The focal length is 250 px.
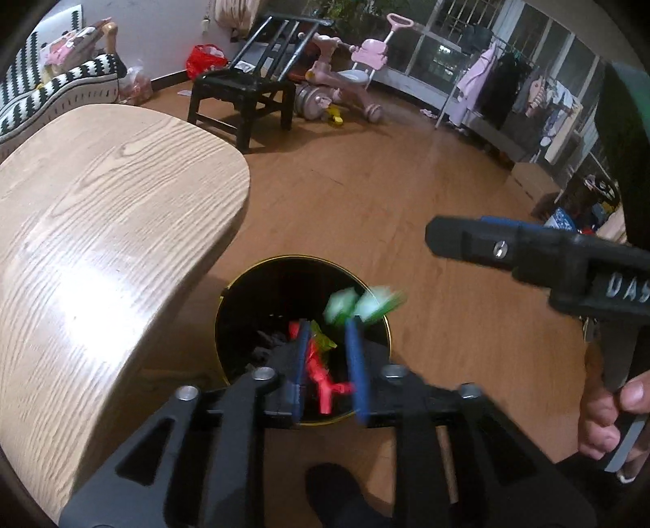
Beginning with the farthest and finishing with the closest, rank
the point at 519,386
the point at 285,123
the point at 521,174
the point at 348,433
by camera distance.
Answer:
the point at 521,174 > the point at 285,123 > the point at 519,386 > the point at 348,433

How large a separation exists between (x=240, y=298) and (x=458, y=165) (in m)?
1.81

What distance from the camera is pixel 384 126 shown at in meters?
1.55

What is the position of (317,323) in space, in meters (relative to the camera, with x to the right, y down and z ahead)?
(-0.018, 0.121, 0.493)

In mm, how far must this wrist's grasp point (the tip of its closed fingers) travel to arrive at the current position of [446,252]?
72

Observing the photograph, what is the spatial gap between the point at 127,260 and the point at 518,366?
107.7 cm

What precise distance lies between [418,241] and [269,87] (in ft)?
2.87

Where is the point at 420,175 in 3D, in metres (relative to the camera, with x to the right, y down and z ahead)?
(0.510, -0.481, 1.230)

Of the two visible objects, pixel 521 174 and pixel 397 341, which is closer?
pixel 397 341

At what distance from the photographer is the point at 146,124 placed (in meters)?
0.19

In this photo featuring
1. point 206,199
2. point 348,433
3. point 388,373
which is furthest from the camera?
point 348,433

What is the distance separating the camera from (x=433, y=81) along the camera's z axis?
2.16 meters

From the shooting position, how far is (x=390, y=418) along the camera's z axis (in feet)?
0.20

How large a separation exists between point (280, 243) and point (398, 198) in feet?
1.92

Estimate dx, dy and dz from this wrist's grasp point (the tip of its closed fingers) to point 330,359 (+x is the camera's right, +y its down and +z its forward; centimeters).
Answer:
(0.8, 17.3, 38.3)

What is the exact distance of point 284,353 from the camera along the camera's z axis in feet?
0.30

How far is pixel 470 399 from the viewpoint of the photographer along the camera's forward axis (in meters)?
0.06

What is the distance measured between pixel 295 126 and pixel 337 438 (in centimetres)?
134.3

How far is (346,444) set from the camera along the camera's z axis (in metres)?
0.45

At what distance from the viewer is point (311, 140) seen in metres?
1.13

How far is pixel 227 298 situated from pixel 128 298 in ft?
0.72

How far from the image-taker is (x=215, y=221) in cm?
14.4

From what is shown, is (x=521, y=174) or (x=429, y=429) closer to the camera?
(x=429, y=429)

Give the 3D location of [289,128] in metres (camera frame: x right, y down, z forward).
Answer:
(-0.186, -0.686, 1.129)

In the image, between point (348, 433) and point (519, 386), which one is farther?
point (519, 386)

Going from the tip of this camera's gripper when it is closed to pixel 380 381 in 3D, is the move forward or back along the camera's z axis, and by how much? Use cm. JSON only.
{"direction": "back", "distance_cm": 5.7}

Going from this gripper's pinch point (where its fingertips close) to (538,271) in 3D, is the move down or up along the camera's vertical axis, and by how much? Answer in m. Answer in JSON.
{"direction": "up", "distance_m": 0.032}
